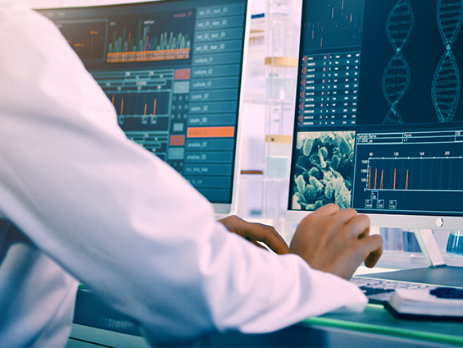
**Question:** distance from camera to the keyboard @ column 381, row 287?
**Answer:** 192 cm

